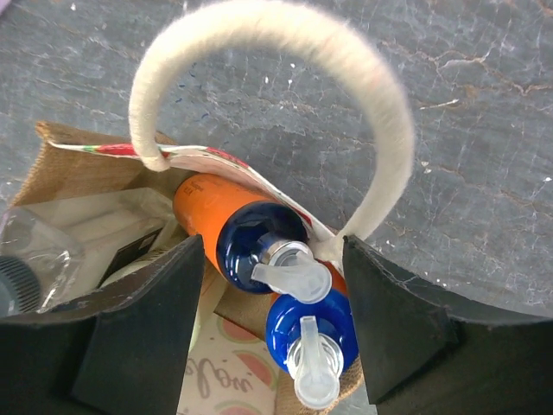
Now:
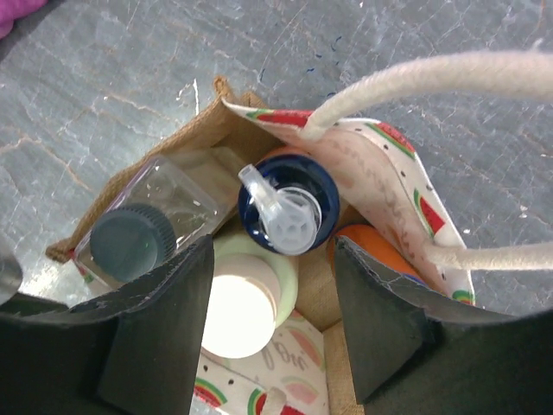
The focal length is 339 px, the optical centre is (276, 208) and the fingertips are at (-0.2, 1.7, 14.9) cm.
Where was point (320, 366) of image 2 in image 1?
[271, 384]
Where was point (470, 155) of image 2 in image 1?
[353, 129]
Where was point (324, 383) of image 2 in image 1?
[272, 401]
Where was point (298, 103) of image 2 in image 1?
[178, 132]
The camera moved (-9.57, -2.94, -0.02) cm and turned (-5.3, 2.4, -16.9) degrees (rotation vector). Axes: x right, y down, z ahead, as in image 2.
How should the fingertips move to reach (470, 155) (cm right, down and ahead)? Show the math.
Same point in image 1: (353, 129)
Lens distortion: small
Corrected for the turn = (353, 129) rotated by (5.3, -2.4, 16.9) degrees = (364, 121)
Shift in x = 364 - 470 = -106 px
Pixels from centre = 364 - 276 = 88 px
Depth = (focal length * move right - pixels from centre * move ahead) / shift = (339 * (-9.57) - 88 * (-0.02)) / (-106) = (-3244.23 - (-1.76)) / (-106) = -3242.47 / (-106) = 30.6 cm
Right of the camera ~ 17.7 cm
Down from the camera ~ -4.9 cm
Offset = (right, down, depth) - fingertips = (17.7, -4.9, 30.6) - (-0.2, 1.7, 14.9) = (17.9, -6.6, 15.7) cm
If I closed now, would that point be between the fingertips? no
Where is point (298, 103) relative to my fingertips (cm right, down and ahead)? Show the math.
Same point in image 1: (178, 132)
Lens distortion: small
Corrected for the turn = (178, 132) rotated by (5.3, -2.4, 16.9) degrees = (192, 69)
Shift in x = 192 - 298 = -106 px
Pixels from centre = 192 - 276 = -84 px
Depth = (focal length * move right - pixels from centre * move ahead) / shift = (339 * (-9.57) - (-84) * (-0.02)) / (-106) = (-3244.23 - 1.68) / (-106) = -3245.91 / (-106) = 30.6 cm
Right of the camera = (x - centre x) * depth / focal length = (298 - 276) * 30.6 / 339 = 2.0 cm
Down from the camera = (y - centre y) * depth / focal length = (103 - 208) * 30.6 / 339 = -9.5 cm
Offset = (right, down, depth) - fingertips = (2.0, -9.5, 30.6) - (-0.2, 1.7, 14.9) = (2.2, -11.2, 15.7) cm
If I closed now, would that point be between the fingertips? no
